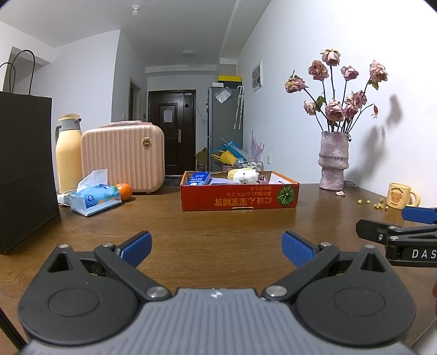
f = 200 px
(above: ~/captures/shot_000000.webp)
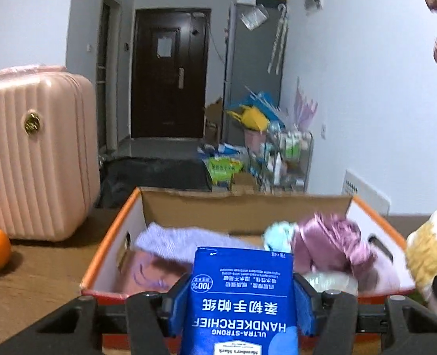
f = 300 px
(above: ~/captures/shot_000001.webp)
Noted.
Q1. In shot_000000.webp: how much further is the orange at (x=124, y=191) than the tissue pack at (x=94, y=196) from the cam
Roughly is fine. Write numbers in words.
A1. Twelve centimetres

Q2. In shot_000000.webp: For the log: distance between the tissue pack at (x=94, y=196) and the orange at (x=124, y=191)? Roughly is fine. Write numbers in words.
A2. Twelve centimetres

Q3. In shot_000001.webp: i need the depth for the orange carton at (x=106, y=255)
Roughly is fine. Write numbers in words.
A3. Twenty-six centimetres

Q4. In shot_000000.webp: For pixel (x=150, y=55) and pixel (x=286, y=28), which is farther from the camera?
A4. Pixel (x=150, y=55)

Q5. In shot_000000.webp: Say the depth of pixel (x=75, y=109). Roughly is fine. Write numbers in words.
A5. Two hundred thirty-eight centimetres

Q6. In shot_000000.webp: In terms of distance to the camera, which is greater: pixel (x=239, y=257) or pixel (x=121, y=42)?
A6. Pixel (x=121, y=42)

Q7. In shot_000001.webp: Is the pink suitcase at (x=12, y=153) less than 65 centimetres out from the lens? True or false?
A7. True

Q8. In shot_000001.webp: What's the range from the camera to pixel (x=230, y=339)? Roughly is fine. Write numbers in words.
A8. Eleven centimetres

